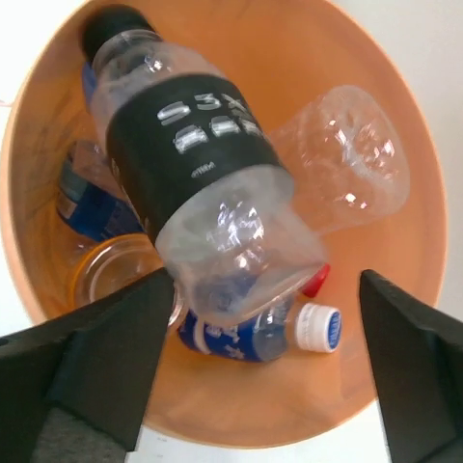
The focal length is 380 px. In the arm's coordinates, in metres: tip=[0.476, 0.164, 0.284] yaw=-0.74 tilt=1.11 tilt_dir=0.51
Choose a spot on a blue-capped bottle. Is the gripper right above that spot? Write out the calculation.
Blue-capped bottle: pixel (308, 327)
Spot straight below the gripper: (264, 277)
Gap right in the image ~ 0.074 m
Gap up in the image ~ -0.031 m
Image right, in the arm's axes = (cos(yaw), sin(yaw)) = (cos(-0.74), sin(-0.74)) = (0.738, -0.674)
Image up, in the arm's axes = (-sin(yaw), cos(yaw)) = (0.674, 0.738)
Move = gap right * image right + gap up * image up = 0.074 * (0.738, -0.674) + (-0.031) * (0.674, 0.738) = (0.034, -0.073) m
Target = tip + move = (0.476, 0.164) + (0.034, -0.073) = (0.510, 0.091) m
Length of the move = sqrt(0.034**2 + (-0.073)**2) = 0.081 m
Lined up (within 0.02 m)? 0.081 >= 0.02, so no
